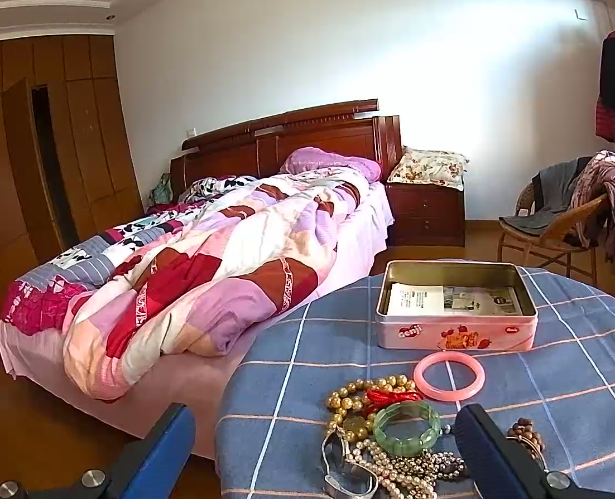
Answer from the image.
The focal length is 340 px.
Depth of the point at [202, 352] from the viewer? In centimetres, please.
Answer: I'd say 68.3 centimetres.
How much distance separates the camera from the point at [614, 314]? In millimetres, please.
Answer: Estimated at 334 millimetres.
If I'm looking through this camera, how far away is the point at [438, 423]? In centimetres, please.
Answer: The point at [438, 423] sits about 24.6 centimetres away.
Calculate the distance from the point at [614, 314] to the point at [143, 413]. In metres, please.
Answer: It's about 1.075 metres.
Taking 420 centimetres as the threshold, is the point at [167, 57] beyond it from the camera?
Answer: No.
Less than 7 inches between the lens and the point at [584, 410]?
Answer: No.
